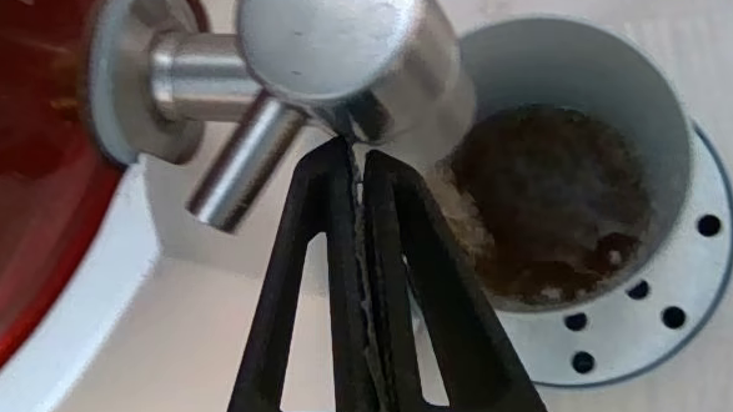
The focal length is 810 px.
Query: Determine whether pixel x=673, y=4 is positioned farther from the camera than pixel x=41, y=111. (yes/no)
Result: yes
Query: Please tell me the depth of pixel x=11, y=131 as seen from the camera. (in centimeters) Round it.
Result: The distance from the camera to pixel x=11, y=131 is 12 centimeters.
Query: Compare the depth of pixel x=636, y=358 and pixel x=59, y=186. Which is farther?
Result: Given pixel x=636, y=358 and pixel x=59, y=186, the farther one from the lens is pixel x=636, y=358.
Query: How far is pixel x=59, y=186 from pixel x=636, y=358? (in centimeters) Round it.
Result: The segment joining pixel x=59, y=186 and pixel x=636, y=358 has a length of 22 centimeters.
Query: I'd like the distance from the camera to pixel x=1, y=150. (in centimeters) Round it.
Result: From the lens, pixel x=1, y=150 is about 12 centimeters away.
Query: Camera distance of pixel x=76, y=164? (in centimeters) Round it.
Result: Measured from the camera, pixel x=76, y=164 is 13 centimeters away.
